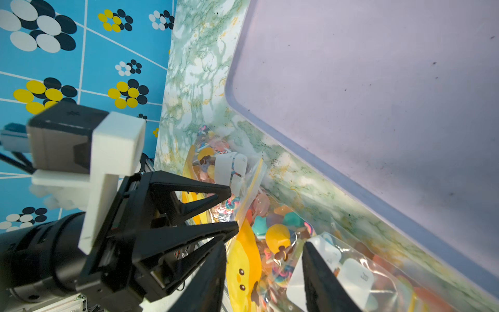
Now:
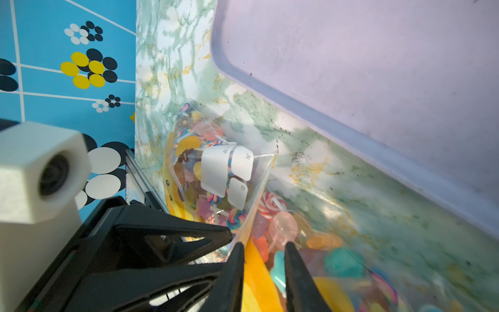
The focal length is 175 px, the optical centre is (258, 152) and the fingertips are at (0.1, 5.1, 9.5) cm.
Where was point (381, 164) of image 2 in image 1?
[312, 165]
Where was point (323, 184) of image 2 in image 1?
[287, 178]
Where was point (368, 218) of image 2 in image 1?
[308, 196]
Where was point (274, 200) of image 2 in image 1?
[259, 189]
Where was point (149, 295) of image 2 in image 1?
[186, 242]
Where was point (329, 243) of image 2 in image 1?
[285, 209]
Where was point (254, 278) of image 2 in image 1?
[241, 233]
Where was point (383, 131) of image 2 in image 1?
[314, 147]
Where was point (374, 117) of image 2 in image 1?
[310, 140]
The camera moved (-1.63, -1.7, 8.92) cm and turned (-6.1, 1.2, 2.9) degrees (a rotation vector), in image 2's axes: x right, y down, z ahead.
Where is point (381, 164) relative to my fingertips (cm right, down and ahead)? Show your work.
Match in image 1: (312, 165)
Lens distortion: small
Corrected for the turn = (312, 165) rotated by (6.1, -1.2, -2.9) degrees = (308, 144)
Disparity in x = 308 − 381 = -73 px
Pixels from centre = 308 − 258 = 50 px
Depth = (focal length × move right − pixels from centre × move ahead) ÷ disparity = (175 × (-1.63) − 50 × 8.92) ÷ (-73) = (-285.25 − 446) ÷ (-73) = -731.25 ÷ (-73) = 10.0 cm
Right of the camera = (x − centre x) × depth ÷ focal length = (381 − 258) × 10.0 ÷ 175 = 7.0 cm
Down from the camera = (y − centre y) × depth ÷ focal length = (164 − 152) × 10.0 ÷ 175 = 0.7 cm
Offset = (right, down, depth) − fingertips = (7.0, 0.7, 10.0) − (0.1, 5.1, 9.5) = (6.9, -4.4, 0.5) cm
Between the fingers? no
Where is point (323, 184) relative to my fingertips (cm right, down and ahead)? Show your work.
Match in image 1: (287, 178)
Lens distortion: small
Corrected for the turn = (287, 178) rotated by (6.1, -1.2, -2.9) degrees = (284, 158)
Disparity in x = 284 − 323 = -39 px
Pixels from centre = 284 − 258 = 26 px
Depth = (focal length × move right − pixels from centre × move ahead) ÷ disparity = (175 × (-1.63) − 26 × 8.92) ÷ (-39) = (-285.25 − 231.92) ÷ (-39) = -517.17 ÷ (-39) = 13.3 cm
Right of the camera = (x − centre x) × depth ÷ focal length = (323 − 258) × 13.3 ÷ 175 = 4.9 cm
Down from the camera = (y − centre y) × depth ÷ focal length = (184 − 152) × 13.3 ÷ 175 = 2.4 cm
Offset = (right, down, depth) − fingertips = (4.9, 2.4, 13.3) − (0.1, 5.1, 9.5) = (4.8, -2.7, 3.8) cm
Between the fingers? no
